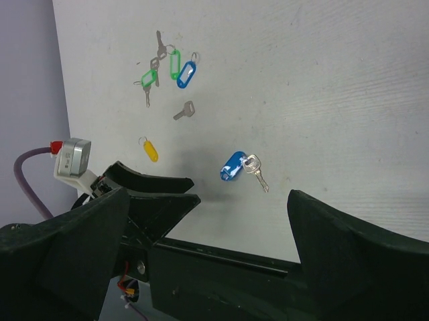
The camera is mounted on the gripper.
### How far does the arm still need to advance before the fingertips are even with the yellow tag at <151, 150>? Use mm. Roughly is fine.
259 millimetres

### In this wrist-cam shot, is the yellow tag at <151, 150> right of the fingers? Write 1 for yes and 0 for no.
0

